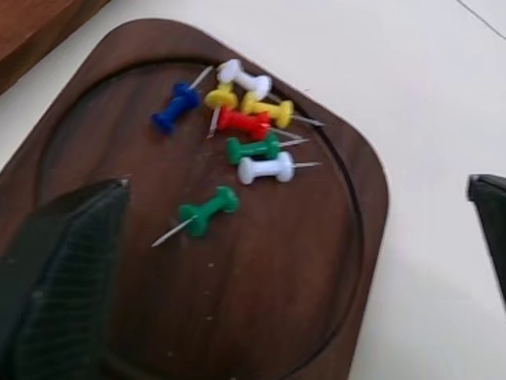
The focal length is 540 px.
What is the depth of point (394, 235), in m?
0.16
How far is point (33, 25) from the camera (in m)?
0.13
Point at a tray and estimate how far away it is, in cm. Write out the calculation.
Location: (268, 351)
Edges: (30, 132), (357, 338)
Span in pixels = √((357 - 30)² + (338 - 132)²) = 386 px
Real span ≈ 9.2 cm
Depth = focal length × real span / span in pixels = 540 × 9.2 / 386 = 12.9 cm
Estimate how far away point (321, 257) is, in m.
0.14
